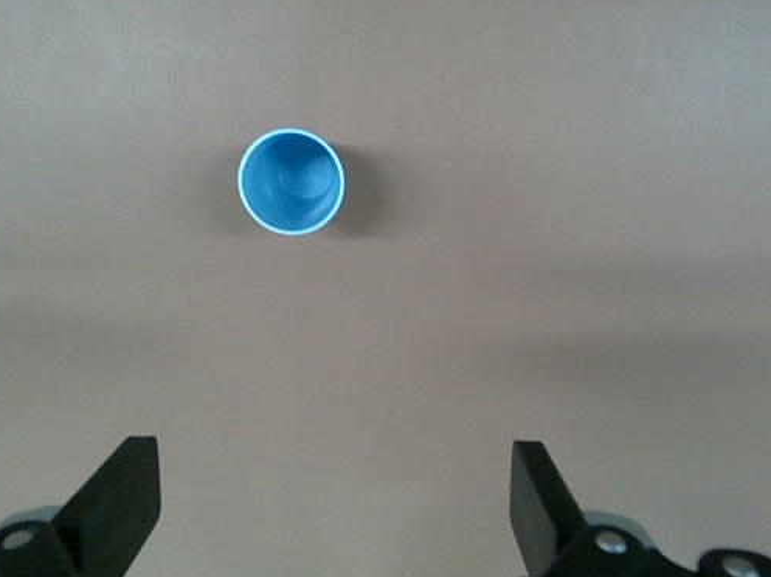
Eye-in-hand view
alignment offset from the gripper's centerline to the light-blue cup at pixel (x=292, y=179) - left by 6.4 centimetres, up by 6.6 centimetres
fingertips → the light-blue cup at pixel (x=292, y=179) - 39.3 centimetres
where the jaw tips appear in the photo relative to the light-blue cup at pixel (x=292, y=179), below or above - below
